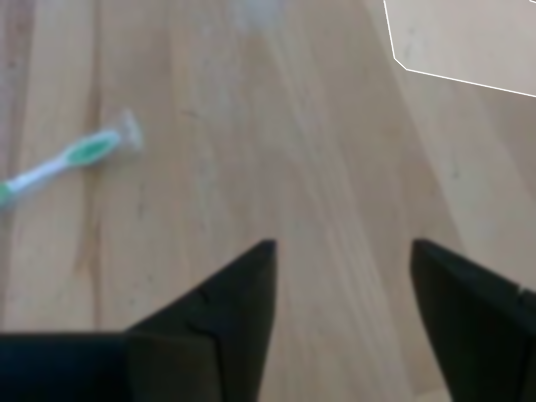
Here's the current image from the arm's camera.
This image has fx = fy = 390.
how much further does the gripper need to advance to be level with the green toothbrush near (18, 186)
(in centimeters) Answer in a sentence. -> The green toothbrush near (18, 186) is 10.6 centimetres ahead.
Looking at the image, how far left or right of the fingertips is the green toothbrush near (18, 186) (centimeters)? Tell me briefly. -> Around 17.3 centimetres to the left.
